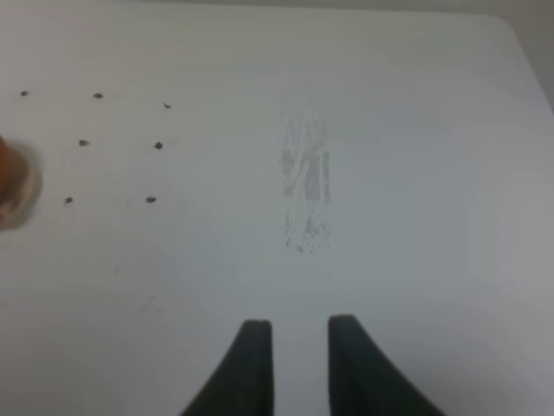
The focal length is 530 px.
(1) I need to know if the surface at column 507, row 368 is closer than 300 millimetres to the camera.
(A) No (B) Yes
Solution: (A) No
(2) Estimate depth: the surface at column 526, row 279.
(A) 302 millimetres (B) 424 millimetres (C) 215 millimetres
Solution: (B) 424 millimetres
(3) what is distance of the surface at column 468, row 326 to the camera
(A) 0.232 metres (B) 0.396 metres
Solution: (B) 0.396 metres
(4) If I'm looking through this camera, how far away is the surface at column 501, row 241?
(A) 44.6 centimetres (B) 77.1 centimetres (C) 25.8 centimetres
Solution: (A) 44.6 centimetres
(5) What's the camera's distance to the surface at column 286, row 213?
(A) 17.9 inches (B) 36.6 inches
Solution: (A) 17.9 inches
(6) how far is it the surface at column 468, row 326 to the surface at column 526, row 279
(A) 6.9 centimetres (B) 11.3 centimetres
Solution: (A) 6.9 centimetres
